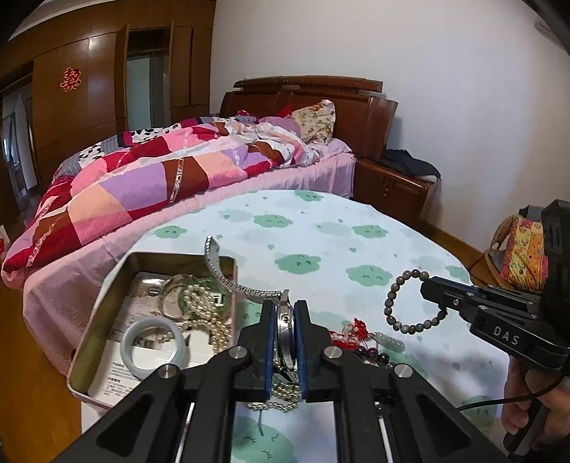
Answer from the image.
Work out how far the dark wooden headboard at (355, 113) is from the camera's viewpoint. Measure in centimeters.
Looking through the camera, the dark wooden headboard at (355, 113) is about 146.6 cm away.

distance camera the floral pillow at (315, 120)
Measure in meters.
The floral pillow at (315, 120) sits 1.535 m from the camera.

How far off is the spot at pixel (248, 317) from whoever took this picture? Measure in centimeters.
From the viewpoint of this photo, the spot at pixel (248, 317) is 25.1 cm away.

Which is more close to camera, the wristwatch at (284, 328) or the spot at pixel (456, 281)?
Between the wristwatch at (284, 328) and the spot at pixel (456, 281), the one closer to the camera is the wristwatch at (284, 328).

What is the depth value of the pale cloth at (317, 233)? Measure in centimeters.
The estimated depth of the pale cloth at (317, 233) from the camera is 40.1 cm.

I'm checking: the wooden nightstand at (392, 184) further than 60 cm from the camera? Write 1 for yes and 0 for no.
1

